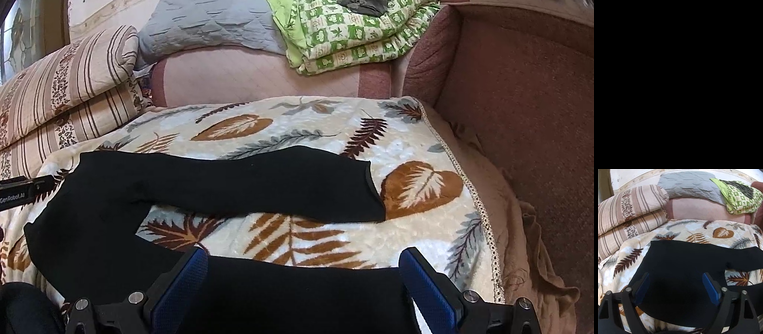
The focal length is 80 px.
How far away does the grey pillow at pixel (689,185) sit from the point where this was shot?

Roughly 425 mm.

Find the distance between the leaf-patterned blanket at pixel (722,229) and the camera.

Roughly 403 mm.

how far the leaf-patterned blanket at pixel (722,229) from the grey pillow at pixel (689,185)

Roughly 403 mm.

Which is closer to where the photo was taken from, point (655,277) or point (707,235)?

Point (655,277).

Compute the depth of point (691,226) in camera coordinates.

Roughly 445 mm.

How far do you reckon point (694,208) is from point (657,284)?

Roughly 569 mm.

